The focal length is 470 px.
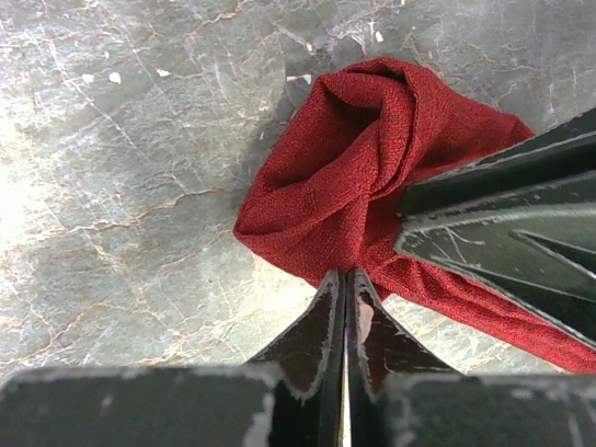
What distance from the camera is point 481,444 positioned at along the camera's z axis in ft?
0.097

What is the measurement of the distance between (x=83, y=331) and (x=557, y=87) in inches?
8.54

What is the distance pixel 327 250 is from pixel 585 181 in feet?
0.247

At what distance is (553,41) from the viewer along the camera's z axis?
0.196 m

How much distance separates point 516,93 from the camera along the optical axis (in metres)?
0.198

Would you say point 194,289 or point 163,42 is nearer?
point 163,42

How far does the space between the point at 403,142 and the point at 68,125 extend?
0.325 feet

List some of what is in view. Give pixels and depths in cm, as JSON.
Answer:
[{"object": "bunched napkin", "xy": [352, 167], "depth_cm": 14.1}]

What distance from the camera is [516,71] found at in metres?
0.194

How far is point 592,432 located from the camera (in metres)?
0.029

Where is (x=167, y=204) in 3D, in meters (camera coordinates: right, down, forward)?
(-0.043, -0.006, 0.163)

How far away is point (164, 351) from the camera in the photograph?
0.585ft

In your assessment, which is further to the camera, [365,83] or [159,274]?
[159,274]

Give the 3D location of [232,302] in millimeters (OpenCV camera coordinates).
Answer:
(-24, 30, 182)

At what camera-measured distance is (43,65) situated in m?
0.140

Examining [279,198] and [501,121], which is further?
[501,121]

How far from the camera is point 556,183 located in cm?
12.4

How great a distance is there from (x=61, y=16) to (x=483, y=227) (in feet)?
0.434
